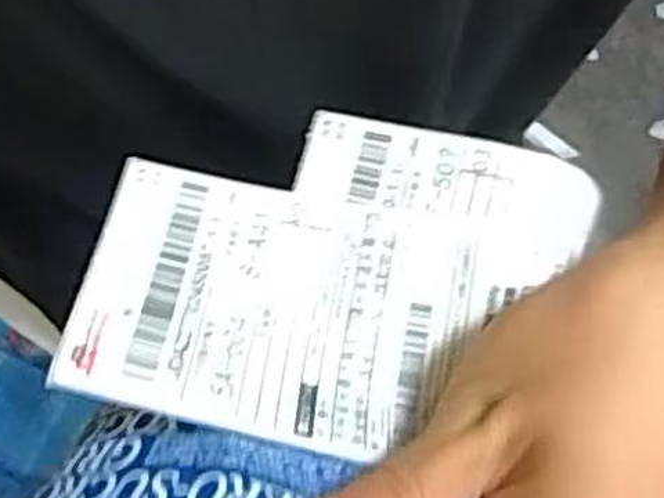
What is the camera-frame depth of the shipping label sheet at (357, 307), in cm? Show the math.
Edge pixels: (124, 165), (563, 272)
Physical size parallel to the image plane ~ 12.1 cm
Size in pixels = sqrt((563 - 124)**2 + (272 - 165)**2) = 452 px
Focal length ~ 930 px
Depth = focal length * physical size / size in pixels = 930 * 12.1 / 452 = 24.9 cm
